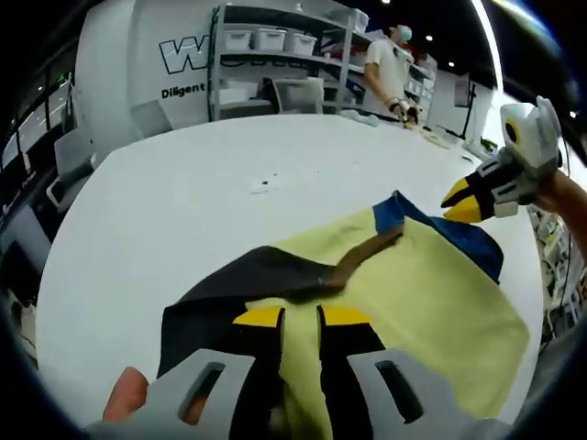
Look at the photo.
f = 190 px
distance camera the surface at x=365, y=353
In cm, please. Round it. Roughly 6 cm.
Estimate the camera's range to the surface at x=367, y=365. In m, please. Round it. Roughly 0.05 m from the viewpoint.
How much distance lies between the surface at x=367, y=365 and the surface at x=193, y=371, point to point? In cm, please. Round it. Somewhere around 6 cm.
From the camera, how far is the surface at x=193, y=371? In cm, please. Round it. 4 cm from the camera.
